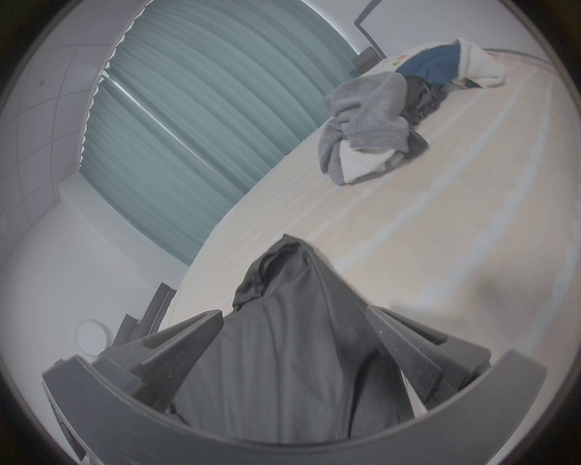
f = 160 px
far object pixel (x=411, y=304) vs pixel (x=285, y=285):
Pixel (x=285, y=285).
pixel (x=244, y=116) distance to camera:
107.5 centimeters.
distance pixel (x=285, y=285) to pixel (x=182, y=212):
191.0 centimeters.
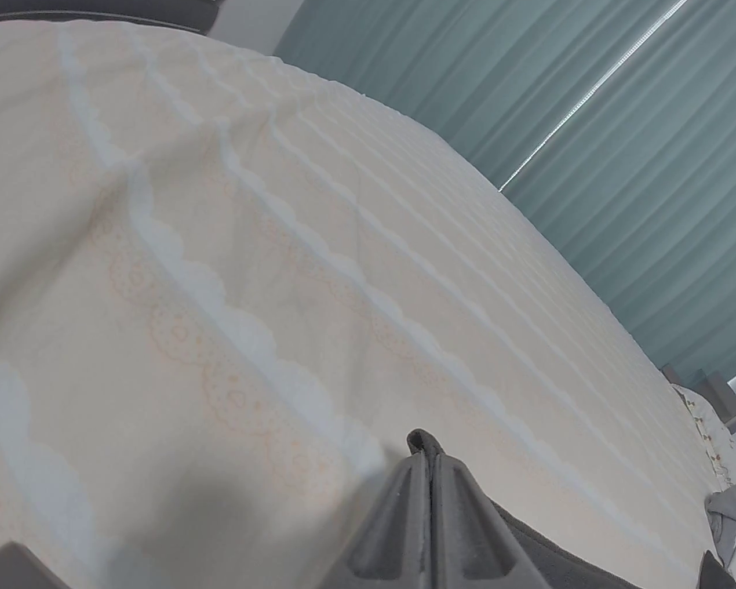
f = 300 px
far object pixel (x=223, y=157) vs pixel (x=397, y=175):
Pixel (x=397, y=175).
pixel (x=481, y=62) distance to camera:
108.5 centimeters.
distance pixel (x=532, y=87) to pixel (x=340, y=426):
147.8 centimeters.
